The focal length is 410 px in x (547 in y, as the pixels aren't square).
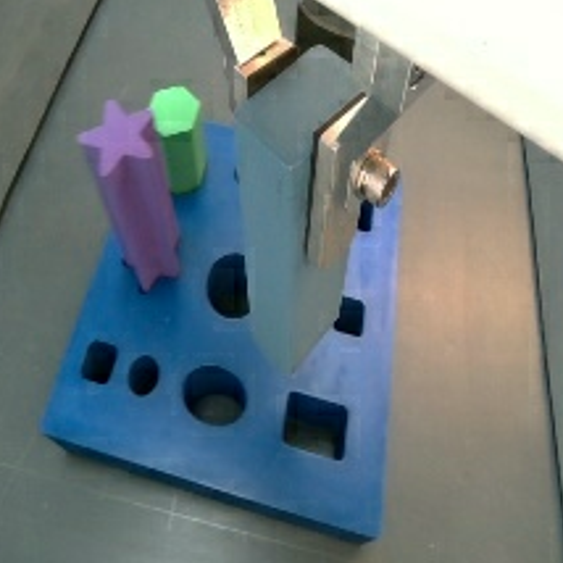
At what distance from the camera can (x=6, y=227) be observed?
379 millimetres

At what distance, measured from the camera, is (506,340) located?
36.9 centimetres

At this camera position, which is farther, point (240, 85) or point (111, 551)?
point (111, 551)

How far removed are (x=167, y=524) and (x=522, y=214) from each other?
39.7cm

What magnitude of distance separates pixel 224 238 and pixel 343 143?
22.5cm

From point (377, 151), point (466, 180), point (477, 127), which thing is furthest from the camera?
point (477, 127)

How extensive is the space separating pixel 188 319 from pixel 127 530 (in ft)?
0.40

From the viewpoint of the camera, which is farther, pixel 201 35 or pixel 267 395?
pixel 201 35

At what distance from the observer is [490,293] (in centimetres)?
38.6

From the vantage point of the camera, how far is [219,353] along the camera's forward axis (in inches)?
11.61

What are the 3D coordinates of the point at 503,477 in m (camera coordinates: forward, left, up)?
(0.324, -0.174, -0.115)

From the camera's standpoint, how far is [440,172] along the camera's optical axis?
438 mm

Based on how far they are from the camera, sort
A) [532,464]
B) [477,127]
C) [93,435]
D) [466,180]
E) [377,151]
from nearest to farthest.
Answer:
[377,151] → [93,435] → [532,464] → [466,180] → [477,127]

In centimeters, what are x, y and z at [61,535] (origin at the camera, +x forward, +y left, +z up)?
(28.7, 15.8, -13.7)

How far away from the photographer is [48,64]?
0.44 metres

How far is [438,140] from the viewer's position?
45.4cm

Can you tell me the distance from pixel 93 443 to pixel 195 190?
16.9 centimetres

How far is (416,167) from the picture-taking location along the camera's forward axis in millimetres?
439

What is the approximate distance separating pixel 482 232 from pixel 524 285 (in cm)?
5.3

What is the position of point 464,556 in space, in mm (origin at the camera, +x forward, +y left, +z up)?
(300, -134, -151)

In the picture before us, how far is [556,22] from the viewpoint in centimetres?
6.8

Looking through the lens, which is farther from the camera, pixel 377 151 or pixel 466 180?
pixel 466 180
